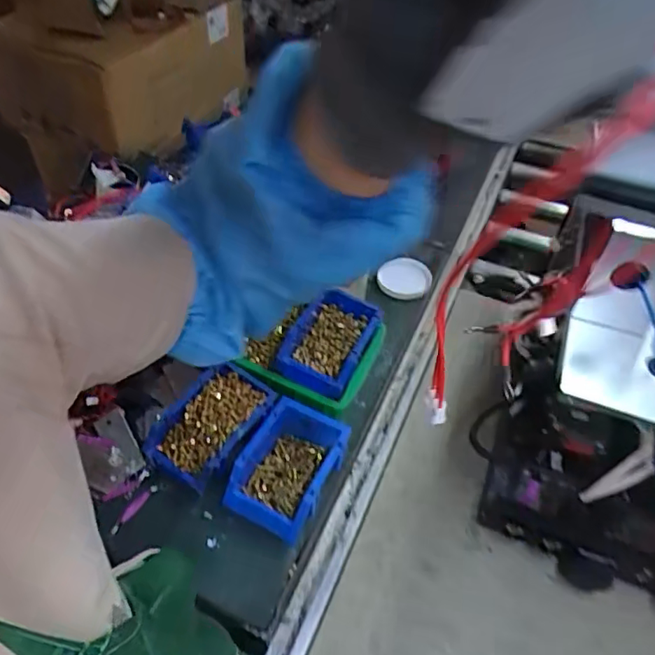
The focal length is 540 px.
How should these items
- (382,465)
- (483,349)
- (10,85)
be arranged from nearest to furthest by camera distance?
(382,465) → (483,349) → (10,85)

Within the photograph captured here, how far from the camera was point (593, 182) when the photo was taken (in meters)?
0.230

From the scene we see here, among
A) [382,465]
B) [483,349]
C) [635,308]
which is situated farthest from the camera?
[483,349]

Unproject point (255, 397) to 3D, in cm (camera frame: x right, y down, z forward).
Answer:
(-9.8, 9.5, 73.6)

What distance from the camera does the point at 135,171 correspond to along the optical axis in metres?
1.057

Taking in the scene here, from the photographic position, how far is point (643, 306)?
51.0cm

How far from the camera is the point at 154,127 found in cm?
136.1

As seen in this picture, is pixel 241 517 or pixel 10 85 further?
pixel 10 85

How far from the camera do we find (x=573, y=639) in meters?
0.628

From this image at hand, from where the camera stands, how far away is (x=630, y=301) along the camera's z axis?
0.509 m

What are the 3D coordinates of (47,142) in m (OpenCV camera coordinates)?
(-0.698, -0.462, 1.348)

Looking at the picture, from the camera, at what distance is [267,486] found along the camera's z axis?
707mm

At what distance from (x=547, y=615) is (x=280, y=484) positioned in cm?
36.0

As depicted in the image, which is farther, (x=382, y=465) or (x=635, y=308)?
(x=382, y=465)

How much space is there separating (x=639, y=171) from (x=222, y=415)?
0.577 meters

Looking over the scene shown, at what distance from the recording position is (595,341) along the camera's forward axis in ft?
1.835

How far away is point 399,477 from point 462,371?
0.340 m

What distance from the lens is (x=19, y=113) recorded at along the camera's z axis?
1.349 metres

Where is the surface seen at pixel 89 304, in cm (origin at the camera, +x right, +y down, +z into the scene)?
(-11.0, -1.1, 24.9)

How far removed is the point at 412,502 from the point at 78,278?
24.33 inches

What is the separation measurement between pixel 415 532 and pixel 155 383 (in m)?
0.429

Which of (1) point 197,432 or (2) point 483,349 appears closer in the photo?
(1) point 197,432

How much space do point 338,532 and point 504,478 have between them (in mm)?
241
